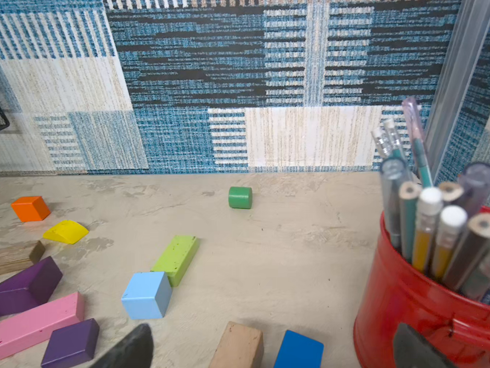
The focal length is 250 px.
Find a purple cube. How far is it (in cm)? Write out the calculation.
Location: (70, 345)
Endpoints: (63, 327), (76, 365)
Size in pixels = √((76 - 63)² + (365 - 327)²) = 40 px
Physical size ≈ 3.3 cm
Distance = focal length · physical size / size in pixels = 250 · 3.3 / 40 = 20.6 cm
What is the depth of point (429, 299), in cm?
11.7
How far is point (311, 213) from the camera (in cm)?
36.7
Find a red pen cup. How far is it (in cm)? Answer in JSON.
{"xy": [458, 311], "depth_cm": 11.3}
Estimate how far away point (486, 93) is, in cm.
36.0
